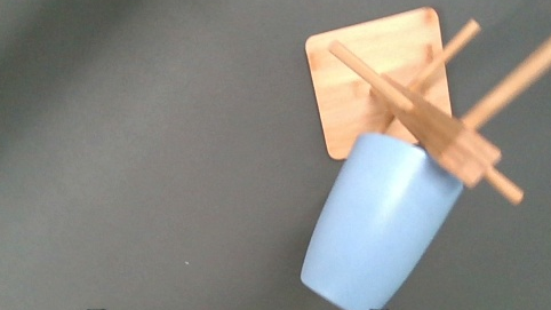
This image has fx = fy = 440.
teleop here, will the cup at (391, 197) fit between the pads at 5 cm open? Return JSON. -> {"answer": false}
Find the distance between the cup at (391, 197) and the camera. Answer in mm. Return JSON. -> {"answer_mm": 269}
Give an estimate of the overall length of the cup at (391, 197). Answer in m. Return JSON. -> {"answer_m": 0.112}
